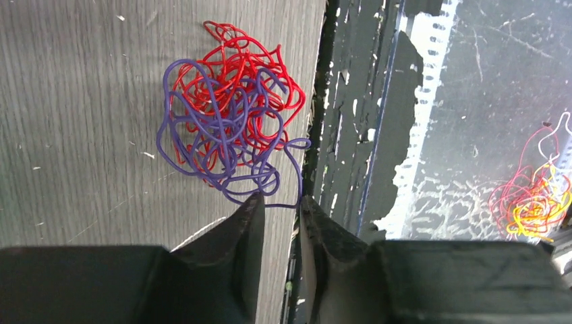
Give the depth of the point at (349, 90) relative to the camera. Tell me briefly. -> From the viewpoint of this photo, the point at (349, 90) is 23.9 centimetres away.
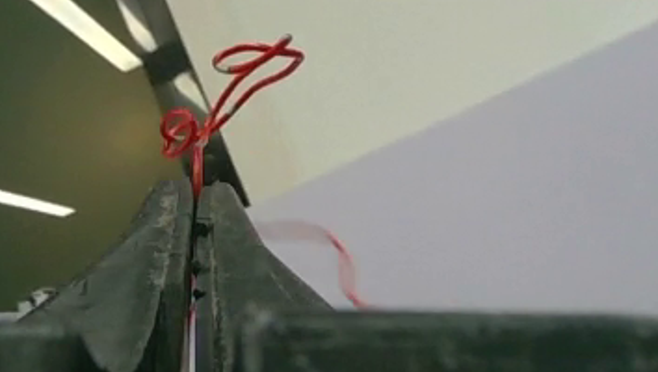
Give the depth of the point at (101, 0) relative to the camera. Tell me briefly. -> From the viewpoint of this photo, the point at (101, 0) is 89.1 centimetres away.
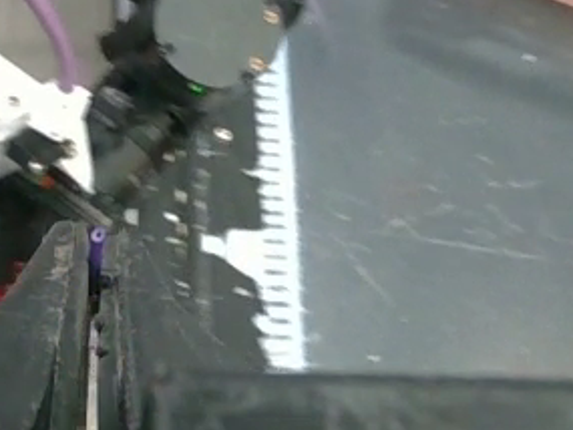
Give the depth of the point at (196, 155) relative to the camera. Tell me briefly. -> From the viewpoint of this photo, the point at (196, 155) is 63.0 centimetres away.
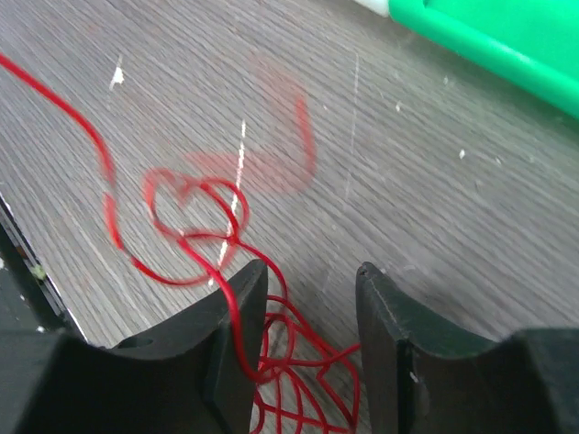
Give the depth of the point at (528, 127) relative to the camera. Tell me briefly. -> From the viewpoint of this photo, the point at (528, 127) is 14.5 centimetres away.
